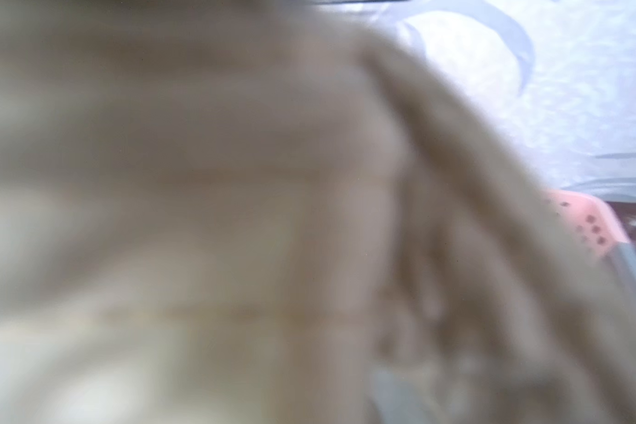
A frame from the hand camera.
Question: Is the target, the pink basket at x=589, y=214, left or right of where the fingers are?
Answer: Right.

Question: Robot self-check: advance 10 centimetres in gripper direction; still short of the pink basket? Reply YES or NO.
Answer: YES.

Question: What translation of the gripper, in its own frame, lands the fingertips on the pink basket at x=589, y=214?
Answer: 33.1 centimetres to the right, 6.5 centimetres down and 23.7 centimetres forward.

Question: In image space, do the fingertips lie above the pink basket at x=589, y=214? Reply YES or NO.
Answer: NO.

